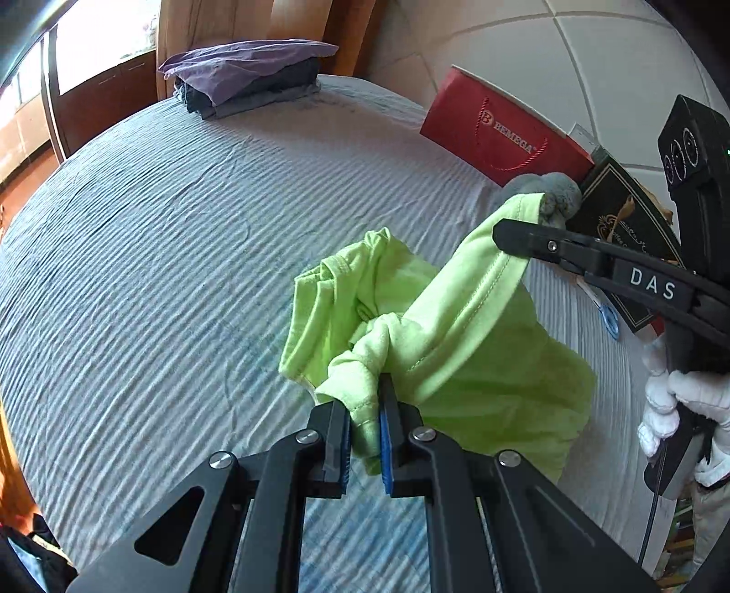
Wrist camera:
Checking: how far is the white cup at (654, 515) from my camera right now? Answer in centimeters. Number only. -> no white cup in view
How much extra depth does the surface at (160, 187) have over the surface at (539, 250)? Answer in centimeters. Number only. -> 12.6
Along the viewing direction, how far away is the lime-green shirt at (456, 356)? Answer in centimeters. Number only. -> 12.7
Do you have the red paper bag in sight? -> yep
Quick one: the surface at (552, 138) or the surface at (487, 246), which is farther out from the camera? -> surface at (552, 138)
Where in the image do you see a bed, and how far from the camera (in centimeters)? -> (160, 219), 23.3cm
